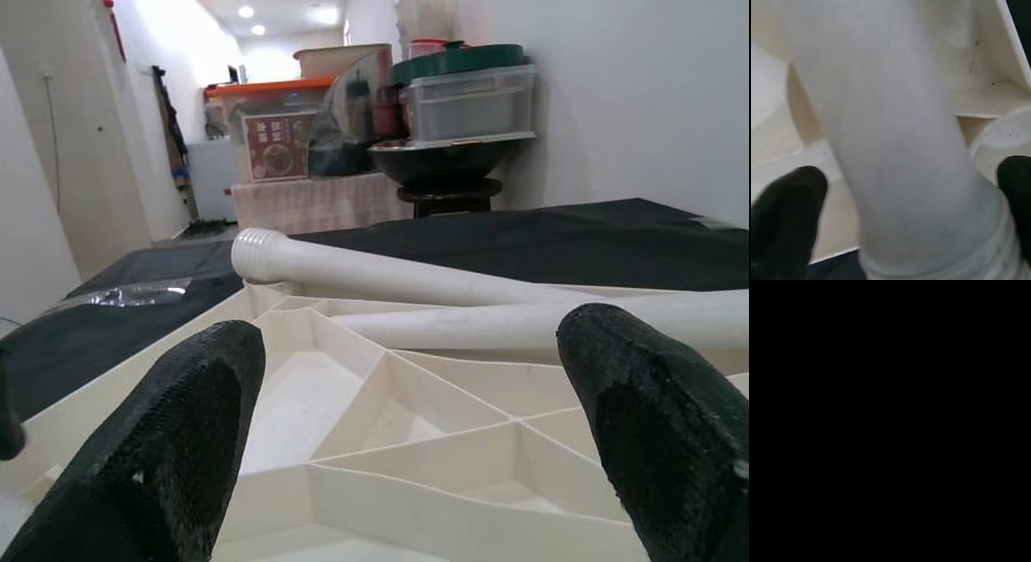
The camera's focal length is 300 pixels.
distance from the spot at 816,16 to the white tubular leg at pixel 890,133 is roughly 4 centimetres
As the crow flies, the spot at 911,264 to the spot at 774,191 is 4 centimetres.
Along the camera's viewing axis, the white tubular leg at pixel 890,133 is 7 centimetres out.
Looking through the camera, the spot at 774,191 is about 8 centimetres away.
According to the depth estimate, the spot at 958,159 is 8 centimetres from the camera.
